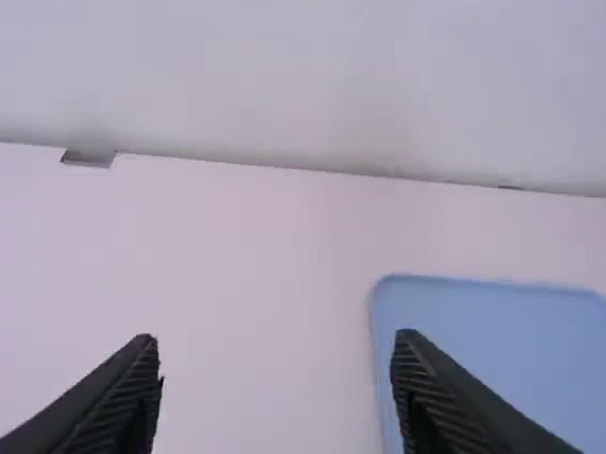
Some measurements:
the blue tray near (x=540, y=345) side relative to gripper (left/right): right
remaining end effector advance to the blue tray: 24.2 cm
